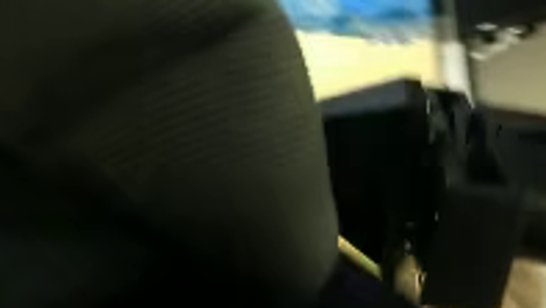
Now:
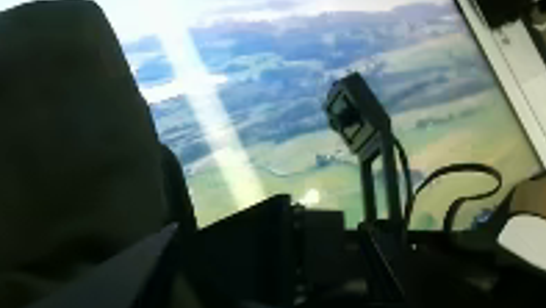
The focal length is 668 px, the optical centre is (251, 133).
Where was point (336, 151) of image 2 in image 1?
hidden
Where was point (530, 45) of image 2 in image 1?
[463, 70]
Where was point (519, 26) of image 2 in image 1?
[459, 49]
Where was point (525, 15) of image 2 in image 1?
[468, 40]
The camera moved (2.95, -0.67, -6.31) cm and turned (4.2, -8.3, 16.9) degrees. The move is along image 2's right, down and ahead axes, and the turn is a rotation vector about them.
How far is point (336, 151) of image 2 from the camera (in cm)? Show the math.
In image 1: hidden, so can't triangulate
Depth ≈ 61.3 cm
